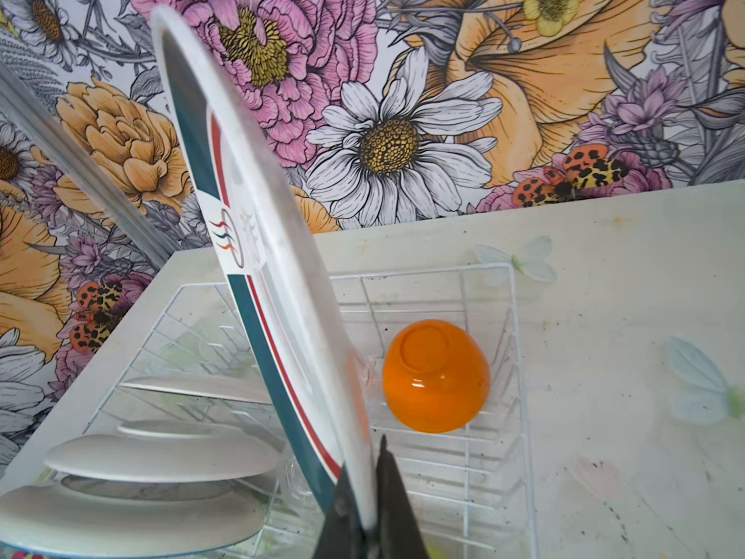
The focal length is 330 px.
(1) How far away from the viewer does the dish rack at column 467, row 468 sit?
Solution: 31.7 centimetres
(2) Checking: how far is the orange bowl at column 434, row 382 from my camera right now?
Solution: 30.9 centimetres
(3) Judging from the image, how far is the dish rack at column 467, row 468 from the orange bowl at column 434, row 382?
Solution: 8.6 centimetres
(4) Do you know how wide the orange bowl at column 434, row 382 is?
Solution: 10.5 centimetres
